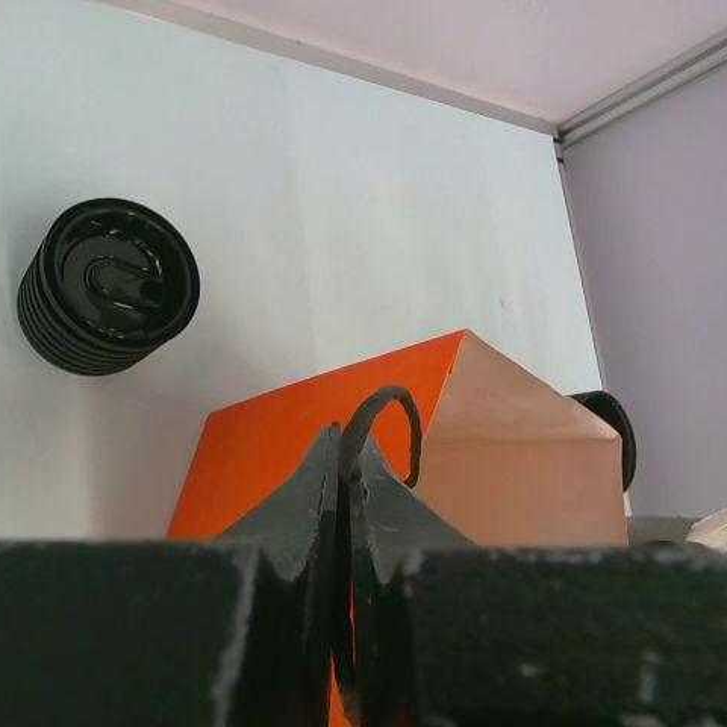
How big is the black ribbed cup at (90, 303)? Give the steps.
True size ~ 11.3 cm
Edge pixels: (40, 354), (170, 224)
Apparent size = sqrt((170 - 40)**2 + (354 - 224)**2) = 184 px
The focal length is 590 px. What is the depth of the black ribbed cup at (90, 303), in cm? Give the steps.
Depth = focal length * true size / apparent size = 590 * 11.3 / 184 = 36.2 cm
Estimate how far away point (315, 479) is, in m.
0.107
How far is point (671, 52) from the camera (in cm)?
70.9
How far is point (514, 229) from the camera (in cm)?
71.3
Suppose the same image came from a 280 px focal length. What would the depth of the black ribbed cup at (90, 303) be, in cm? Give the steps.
Depth = focal length * true size / apparent size = 280 * 11.3 / 184 = 17.2 cm
